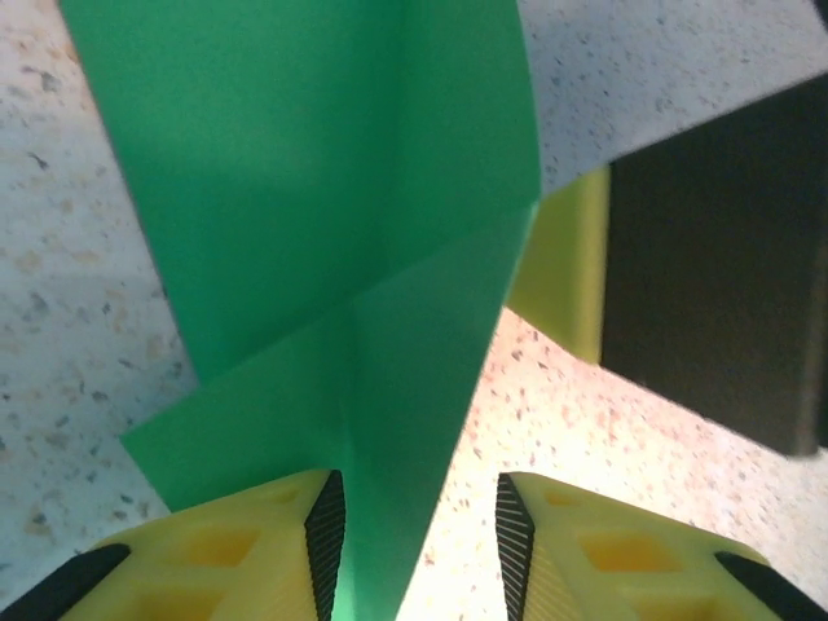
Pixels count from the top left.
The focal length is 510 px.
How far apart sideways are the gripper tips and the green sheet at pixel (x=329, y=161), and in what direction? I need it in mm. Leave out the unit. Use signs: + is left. 23
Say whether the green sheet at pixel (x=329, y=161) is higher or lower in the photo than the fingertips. higher
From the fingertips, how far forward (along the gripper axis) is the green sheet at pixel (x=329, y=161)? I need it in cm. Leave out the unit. 5.8
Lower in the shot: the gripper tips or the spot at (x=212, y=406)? the gripper tips
